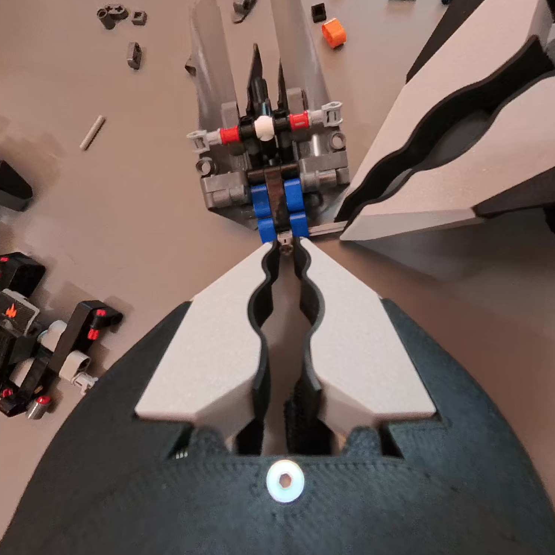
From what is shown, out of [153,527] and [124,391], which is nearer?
[153,527]

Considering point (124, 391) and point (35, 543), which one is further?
point (124, 391)

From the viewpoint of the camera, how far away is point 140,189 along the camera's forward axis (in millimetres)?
178

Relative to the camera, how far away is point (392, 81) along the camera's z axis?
16.6 centimetres

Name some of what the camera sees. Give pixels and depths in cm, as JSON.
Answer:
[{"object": "grey axle", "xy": [92, 132], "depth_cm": 18.4}, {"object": "lego assembly", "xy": [270, 147], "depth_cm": 13.5}, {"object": "blue connectors", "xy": [294, 197], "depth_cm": 13.7}]

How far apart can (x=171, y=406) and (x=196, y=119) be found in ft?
0.556

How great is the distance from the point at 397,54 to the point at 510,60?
0.336 ft

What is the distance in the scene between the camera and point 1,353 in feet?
0.485

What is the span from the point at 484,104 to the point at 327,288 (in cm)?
8.5

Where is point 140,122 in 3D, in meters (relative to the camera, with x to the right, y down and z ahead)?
(-0.083, -0.095, 0.185)

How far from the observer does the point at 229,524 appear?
0.148 feet

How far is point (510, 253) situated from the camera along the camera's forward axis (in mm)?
143

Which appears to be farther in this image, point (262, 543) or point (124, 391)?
point (124, 391)

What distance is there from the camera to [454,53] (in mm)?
100

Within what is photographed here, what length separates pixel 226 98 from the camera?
0.433 ft

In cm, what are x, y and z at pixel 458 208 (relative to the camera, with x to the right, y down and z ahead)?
(6.1, -2.3, 9.8)

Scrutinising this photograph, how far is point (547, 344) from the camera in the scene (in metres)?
0.135

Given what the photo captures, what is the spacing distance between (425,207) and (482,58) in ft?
0.160
